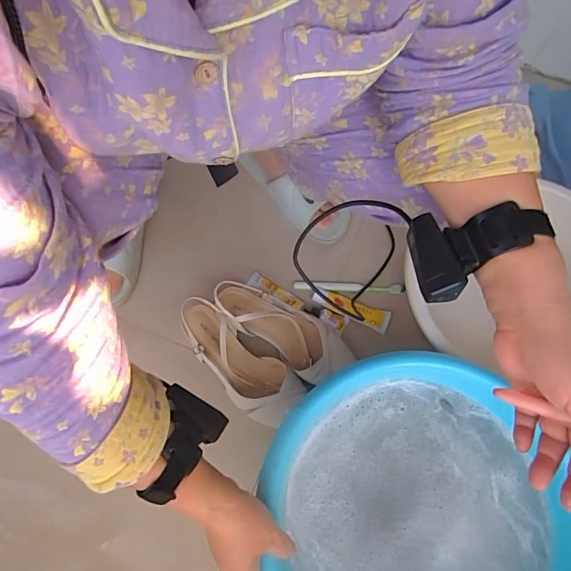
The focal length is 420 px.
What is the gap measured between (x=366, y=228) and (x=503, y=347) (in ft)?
1.495

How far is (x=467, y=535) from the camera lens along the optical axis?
1.616ft

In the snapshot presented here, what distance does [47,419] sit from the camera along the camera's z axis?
290 millimetres

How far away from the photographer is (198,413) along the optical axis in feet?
1.368

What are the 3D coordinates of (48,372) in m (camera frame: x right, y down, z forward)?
(-0.158, 0.058, 0.284)

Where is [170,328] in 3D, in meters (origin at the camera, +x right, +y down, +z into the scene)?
(-0.192, 0.071, 0.705)

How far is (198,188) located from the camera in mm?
772

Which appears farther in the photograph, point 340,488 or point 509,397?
point 340,488

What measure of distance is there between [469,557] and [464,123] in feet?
1.554

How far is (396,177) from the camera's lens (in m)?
0.414

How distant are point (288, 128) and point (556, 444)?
0.321 m

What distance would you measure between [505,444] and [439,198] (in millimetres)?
362

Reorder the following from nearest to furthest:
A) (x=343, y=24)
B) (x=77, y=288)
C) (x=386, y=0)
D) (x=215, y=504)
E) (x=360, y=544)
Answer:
(x=386, y=0) → (x=343, y=24) → (x=77, y=288) → (x=215, y=504) → (x=360, y=544)

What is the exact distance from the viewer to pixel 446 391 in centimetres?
54.6

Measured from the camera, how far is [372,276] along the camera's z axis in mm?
713

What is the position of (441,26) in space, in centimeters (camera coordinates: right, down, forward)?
(10.4, -17.3, 28.3)

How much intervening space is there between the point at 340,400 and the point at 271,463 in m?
0.118

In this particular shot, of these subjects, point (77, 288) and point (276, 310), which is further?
point (276, 310)

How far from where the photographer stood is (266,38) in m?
0.250

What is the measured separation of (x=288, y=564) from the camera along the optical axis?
0.467 metres

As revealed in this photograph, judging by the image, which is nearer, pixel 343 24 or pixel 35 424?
pixel 343 24

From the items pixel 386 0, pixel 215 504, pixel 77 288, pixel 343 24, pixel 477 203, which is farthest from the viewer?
pixel 215 504

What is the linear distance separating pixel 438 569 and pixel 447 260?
0.383m
